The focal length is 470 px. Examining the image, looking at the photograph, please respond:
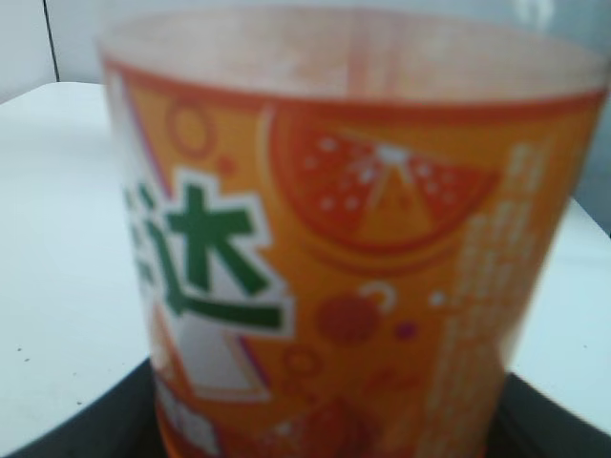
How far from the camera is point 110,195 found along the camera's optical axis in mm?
341

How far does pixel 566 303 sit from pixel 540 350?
0.050m

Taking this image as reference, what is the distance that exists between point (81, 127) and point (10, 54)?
17.2cm

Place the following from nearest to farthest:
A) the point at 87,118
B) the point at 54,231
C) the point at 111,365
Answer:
the point at 111,365 < the point at 54,231 < the point at 87,118

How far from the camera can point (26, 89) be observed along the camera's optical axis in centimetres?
57.1

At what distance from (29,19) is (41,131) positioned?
0.689 ft

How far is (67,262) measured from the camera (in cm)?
26.6

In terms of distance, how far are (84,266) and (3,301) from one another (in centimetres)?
4.2

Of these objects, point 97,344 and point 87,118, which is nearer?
point 97,344

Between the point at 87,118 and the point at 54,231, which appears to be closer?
the point at 54,231

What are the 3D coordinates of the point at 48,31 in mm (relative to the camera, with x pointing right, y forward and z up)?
(-324, 597, 230)

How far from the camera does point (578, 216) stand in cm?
36.9

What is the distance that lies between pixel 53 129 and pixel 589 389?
463 mm

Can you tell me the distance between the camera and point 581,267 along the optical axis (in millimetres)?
301

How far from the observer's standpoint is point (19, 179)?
1.150 ft

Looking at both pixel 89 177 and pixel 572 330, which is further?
pixel 89 177

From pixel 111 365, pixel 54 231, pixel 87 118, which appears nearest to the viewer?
pixel 111 365

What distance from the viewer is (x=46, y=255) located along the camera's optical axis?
10.65 inches

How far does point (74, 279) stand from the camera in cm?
25.4

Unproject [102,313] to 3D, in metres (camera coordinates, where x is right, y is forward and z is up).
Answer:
(-0.100, 0.232, -0.049)

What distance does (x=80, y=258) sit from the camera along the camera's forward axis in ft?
0.888

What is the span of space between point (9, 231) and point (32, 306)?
8.1cm

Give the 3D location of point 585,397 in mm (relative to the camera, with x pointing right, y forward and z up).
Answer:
(120, 204, -79)
